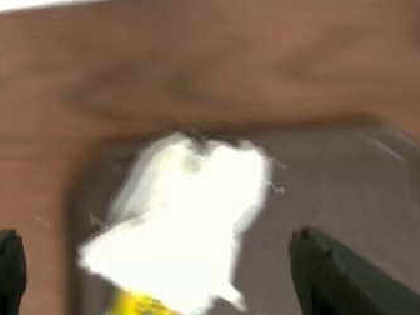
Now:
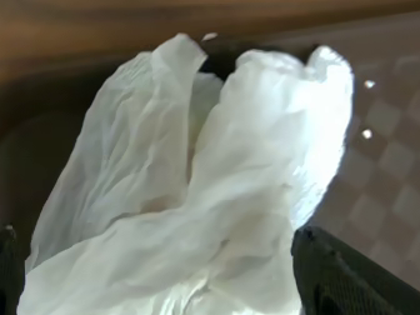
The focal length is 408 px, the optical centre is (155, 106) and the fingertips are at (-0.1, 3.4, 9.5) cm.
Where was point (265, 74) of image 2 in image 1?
[217, 148]
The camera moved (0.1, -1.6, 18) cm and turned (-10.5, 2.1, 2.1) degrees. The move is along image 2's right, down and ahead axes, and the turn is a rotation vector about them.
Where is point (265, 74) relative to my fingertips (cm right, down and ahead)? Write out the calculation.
Match in image 1: (217, 148)
Lens distortion: small
Without the rotation = (217, 148) rotated by (10.5, -2.1, -2.1) degrees = (202, 71)
Parallax in x = 202 - 265 = -63 px
Pixels from centre = 202 - 155 = 47 px
Depth = (focal length * move right - pixels from centre * move ahead) / parallax = (408 * 0.1 - 47 * 18) / (-63) = (40.8 - 846) / (-63) = -805.2 / (-63) = 12.8 cm
Right of the camera = (x - centre x) * depth / focal length = (265 - 155) * 12.8 / 408 = 3.5 cm
Down from the camera = (y - centre y) * depth / focal length = (74 - 106) * 12.8 / 408 = -1.0 cm
Offset = (right, down, depth) - fingertips = (3.5, -1.0, 12.8) - (-0.1, 3.4, 9.5) = (3.6, -4.4, 3.3) cm
Would closing now pinch that exact spot? no
